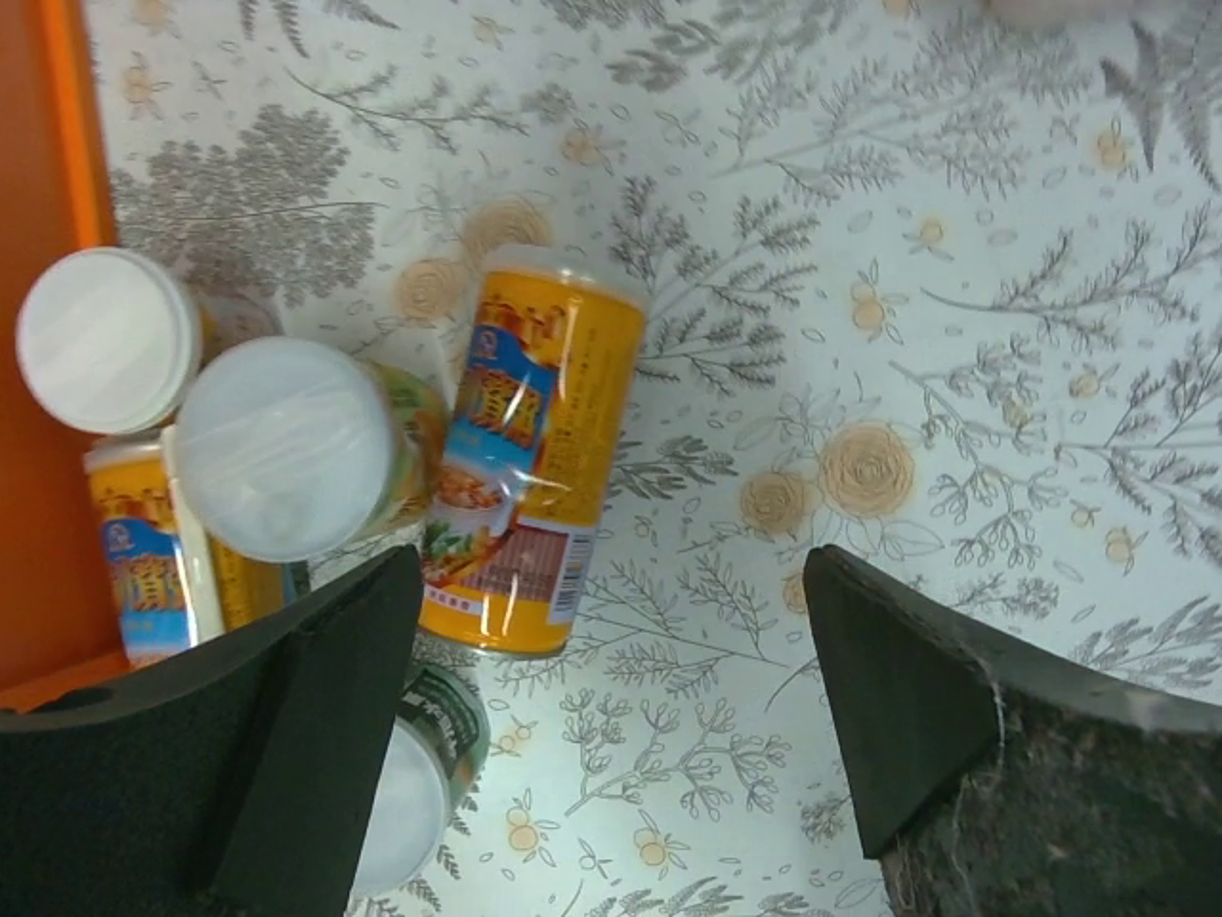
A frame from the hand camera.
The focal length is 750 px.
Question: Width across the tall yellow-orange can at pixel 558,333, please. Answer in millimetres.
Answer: Roughly 59 millimetres

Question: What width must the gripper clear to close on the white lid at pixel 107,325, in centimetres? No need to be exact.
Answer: Roughly 7 centimetres

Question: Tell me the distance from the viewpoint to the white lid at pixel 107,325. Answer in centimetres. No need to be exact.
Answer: Roughly 26 centimetres

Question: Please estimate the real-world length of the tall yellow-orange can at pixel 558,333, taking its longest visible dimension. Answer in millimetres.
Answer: Roughly 138 millimetres

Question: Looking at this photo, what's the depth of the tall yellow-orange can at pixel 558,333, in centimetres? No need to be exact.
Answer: Roughly 26 centimetres

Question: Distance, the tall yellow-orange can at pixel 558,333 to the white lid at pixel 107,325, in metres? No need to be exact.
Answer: Roughly 0.16 metres

